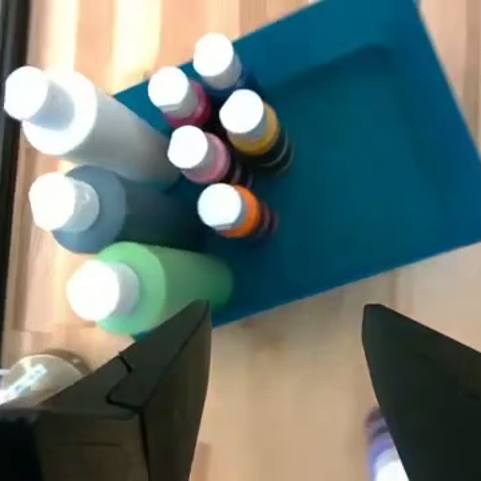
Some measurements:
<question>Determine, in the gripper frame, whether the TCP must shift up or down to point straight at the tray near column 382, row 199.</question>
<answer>down</answer>
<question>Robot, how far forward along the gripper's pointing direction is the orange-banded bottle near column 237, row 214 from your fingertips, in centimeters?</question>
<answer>about 14.6cm</answer>
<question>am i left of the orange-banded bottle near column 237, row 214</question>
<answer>no</answer>
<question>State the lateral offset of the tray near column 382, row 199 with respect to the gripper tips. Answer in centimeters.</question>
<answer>right: 9.2cm</answer>
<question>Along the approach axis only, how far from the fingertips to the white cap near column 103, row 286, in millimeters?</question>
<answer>about 83mm</answer>
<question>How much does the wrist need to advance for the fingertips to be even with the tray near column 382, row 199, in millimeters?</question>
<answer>about 227mm</answer>
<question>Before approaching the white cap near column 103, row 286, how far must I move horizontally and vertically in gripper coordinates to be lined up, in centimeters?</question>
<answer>left: 7.7cm, down: 3.1cm</answer>
